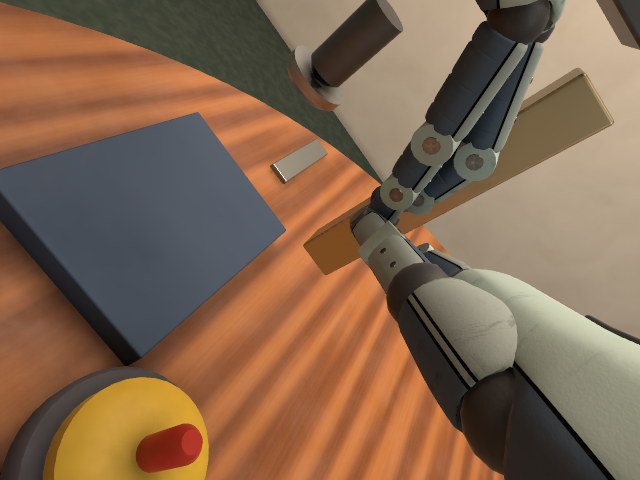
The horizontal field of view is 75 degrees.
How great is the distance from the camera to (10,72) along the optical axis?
1.126 feet

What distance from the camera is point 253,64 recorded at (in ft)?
6.87

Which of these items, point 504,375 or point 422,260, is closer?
point 504,375

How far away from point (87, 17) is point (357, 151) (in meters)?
1.51

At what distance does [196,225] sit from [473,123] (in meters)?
0.30

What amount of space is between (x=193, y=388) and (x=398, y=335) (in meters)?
0.33

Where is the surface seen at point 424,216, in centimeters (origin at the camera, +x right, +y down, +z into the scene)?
(6.6, -1.5, 26.4)

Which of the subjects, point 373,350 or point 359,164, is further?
point 359,164

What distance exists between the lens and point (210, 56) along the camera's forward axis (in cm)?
186.0

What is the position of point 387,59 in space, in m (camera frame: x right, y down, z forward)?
(0.366, -0.979, 2.269)

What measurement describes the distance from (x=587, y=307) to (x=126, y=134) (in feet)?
8.89

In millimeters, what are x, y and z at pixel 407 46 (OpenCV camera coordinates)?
(460, -1018, 2201)

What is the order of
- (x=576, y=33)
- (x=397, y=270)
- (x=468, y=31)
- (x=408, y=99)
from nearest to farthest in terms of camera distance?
1. (x=397, y=270)
2. (x=576, y=33)
3. (x=468, y=31)
4. (x=408, y=99)

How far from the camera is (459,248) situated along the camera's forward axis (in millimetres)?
2573

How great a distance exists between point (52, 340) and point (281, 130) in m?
0.41

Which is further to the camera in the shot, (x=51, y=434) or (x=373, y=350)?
(x=373, y=350)

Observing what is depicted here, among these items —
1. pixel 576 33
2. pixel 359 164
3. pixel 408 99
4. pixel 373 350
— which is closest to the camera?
pixel 373 350

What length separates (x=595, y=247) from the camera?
225.4cm

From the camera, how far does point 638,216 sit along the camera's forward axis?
6.918ft

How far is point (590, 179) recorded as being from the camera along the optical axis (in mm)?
2124

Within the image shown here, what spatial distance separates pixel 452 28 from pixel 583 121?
2.19m

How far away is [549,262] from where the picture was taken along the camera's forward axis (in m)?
2.39

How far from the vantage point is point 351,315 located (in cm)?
53.0
